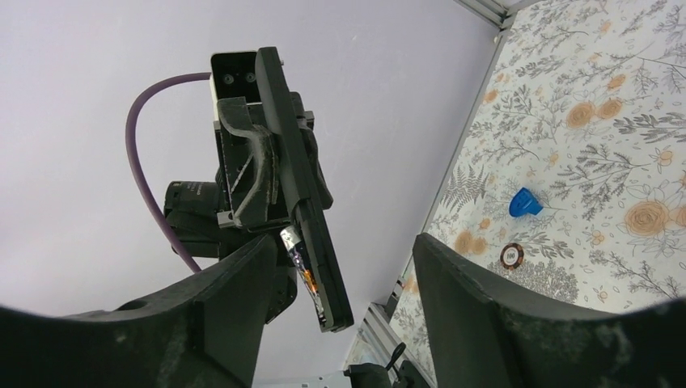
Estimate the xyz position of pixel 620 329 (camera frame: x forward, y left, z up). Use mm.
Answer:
(42, -33, -16)

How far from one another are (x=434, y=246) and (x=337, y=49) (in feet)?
2.216

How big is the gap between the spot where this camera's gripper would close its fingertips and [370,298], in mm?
729

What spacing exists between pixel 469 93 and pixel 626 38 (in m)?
0.368

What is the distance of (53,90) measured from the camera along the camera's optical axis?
0.593 m

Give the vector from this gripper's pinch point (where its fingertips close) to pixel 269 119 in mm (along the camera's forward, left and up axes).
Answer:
(34, 39, 60)

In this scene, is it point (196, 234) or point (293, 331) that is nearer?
point (196, 234)

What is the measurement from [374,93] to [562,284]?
0.510 meters

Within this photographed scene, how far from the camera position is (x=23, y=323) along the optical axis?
0.039 metres

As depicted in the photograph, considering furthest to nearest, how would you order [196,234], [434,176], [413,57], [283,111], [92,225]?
[434,176]
[413,57]
[92,225]
[196,234]
[283,111]

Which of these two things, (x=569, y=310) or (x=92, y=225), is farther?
(x=92, y=225)

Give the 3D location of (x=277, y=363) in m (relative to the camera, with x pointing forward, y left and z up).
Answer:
(0.804, 0.158, -0.382)

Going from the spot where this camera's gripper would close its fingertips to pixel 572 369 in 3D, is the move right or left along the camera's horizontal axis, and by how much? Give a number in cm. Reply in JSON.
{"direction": "right", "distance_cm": 3.4}

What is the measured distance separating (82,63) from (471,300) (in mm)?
753

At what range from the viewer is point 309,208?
15.4 cm

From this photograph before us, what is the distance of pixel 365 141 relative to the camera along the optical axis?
0.766m

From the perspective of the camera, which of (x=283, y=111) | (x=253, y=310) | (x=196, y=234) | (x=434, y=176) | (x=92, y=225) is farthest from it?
(x=434, y=176)

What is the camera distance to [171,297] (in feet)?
0.263

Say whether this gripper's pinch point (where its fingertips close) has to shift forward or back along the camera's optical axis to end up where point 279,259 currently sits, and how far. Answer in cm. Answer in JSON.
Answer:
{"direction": "forward", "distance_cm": 18.6}

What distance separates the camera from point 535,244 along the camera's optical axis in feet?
1.574

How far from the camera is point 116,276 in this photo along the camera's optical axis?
67.3 cm

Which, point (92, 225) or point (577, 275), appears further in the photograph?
point (92, 225)

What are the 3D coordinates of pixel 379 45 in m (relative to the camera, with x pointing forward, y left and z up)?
(0.738, -0.071, 0.322)

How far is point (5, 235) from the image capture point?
0.612 m

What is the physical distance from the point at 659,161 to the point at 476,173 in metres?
0.291

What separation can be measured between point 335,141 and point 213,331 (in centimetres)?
68.3

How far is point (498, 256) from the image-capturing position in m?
0.532
